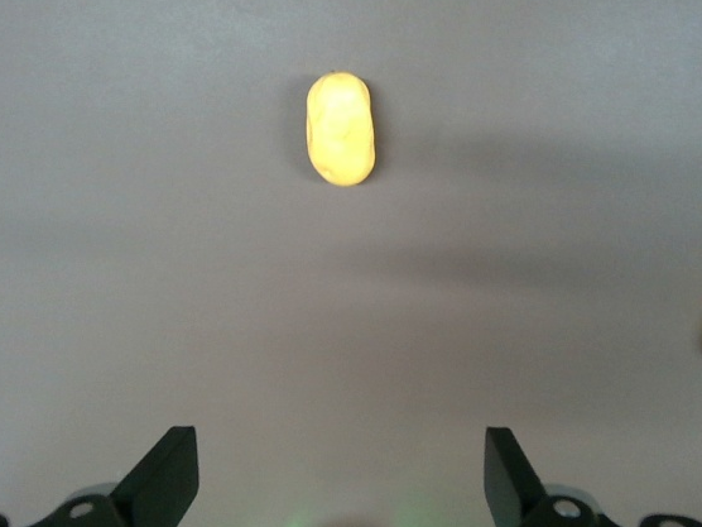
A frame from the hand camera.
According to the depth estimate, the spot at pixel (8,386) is 21 inches from the camera.
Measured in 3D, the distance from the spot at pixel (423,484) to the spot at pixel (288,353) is 9 inches.
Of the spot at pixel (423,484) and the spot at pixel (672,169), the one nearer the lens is the spot at pixel (672,169).
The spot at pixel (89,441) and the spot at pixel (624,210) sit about 24 inches from each other.
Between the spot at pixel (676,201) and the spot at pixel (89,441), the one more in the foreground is the spot at pixel (676,201).
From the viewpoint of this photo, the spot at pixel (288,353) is 20 inches away.
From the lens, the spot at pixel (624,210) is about 18 inches away.
